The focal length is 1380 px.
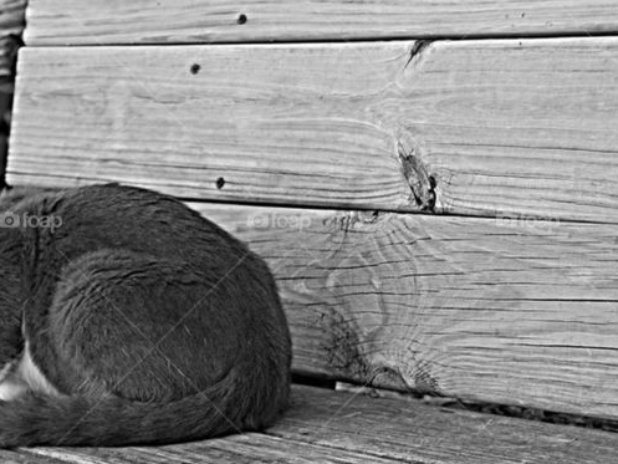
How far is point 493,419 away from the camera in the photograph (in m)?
2.41

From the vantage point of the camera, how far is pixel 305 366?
2803mm

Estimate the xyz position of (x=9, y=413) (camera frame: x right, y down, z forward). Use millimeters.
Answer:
(-489, 296, 2225)

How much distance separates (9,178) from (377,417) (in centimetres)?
124

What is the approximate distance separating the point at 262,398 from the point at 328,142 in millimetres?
617

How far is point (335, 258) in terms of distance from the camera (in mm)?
2738

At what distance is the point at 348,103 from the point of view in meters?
2.69

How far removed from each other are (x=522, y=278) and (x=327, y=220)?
1.51ft

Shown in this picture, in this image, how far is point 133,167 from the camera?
10.00ft

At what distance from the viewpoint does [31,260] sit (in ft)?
8.31

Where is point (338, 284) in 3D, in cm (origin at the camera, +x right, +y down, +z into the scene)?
(6, 10, 273)

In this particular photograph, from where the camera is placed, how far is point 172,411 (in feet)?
7.33

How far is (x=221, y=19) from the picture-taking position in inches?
113

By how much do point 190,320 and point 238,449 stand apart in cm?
25

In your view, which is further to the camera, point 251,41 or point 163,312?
point 251,41

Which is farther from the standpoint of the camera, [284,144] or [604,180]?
[284,144]

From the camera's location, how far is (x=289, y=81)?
2.77 metres

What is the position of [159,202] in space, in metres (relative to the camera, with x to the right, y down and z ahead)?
(-0.28, -0.06, 2.55)

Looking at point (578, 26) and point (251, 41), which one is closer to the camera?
point (578, 26)

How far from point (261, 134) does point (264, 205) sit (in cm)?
15

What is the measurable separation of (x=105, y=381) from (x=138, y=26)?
1009 millimetres
